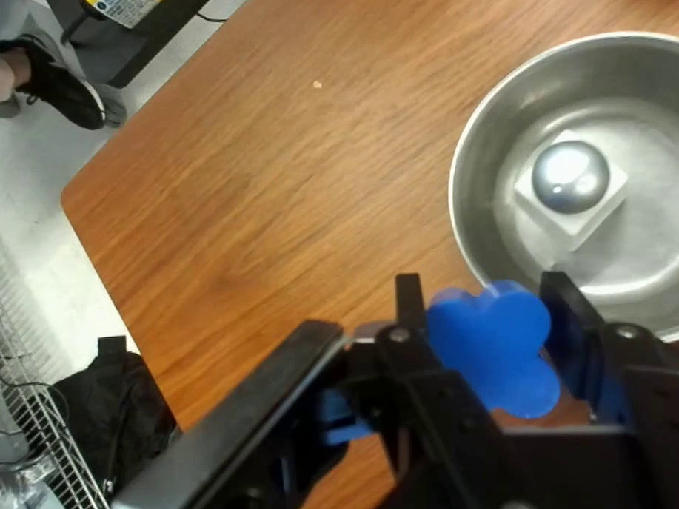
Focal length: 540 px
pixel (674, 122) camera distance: 21.0 centimeters
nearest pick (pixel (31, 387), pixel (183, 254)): pixel (183, 254)
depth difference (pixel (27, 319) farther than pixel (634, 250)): 110.0 centimeters
